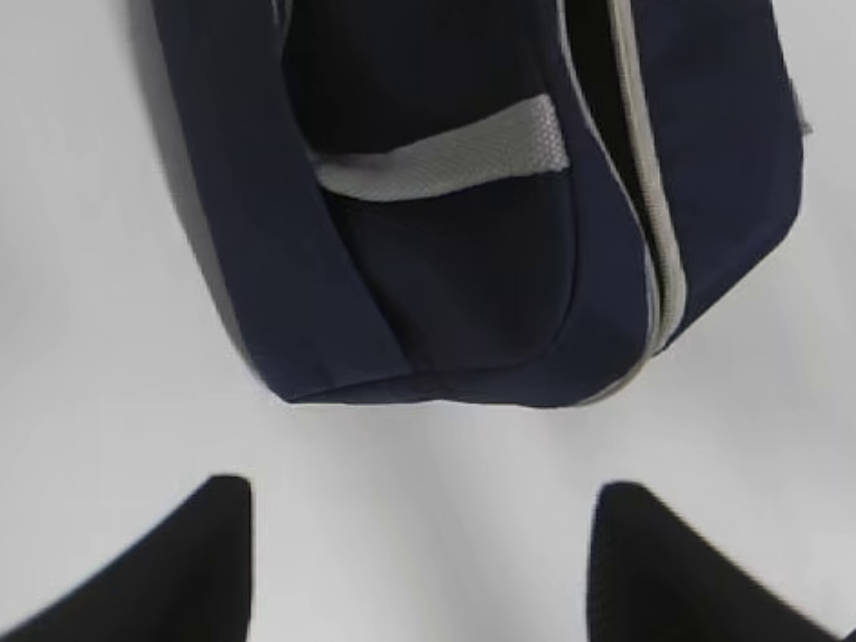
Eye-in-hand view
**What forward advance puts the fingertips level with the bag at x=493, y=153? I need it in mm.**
152

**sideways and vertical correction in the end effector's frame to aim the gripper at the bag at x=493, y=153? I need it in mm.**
right by 19, up by 29

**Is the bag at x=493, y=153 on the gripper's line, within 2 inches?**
Yes.

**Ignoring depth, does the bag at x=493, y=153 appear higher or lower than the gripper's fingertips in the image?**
Higher.

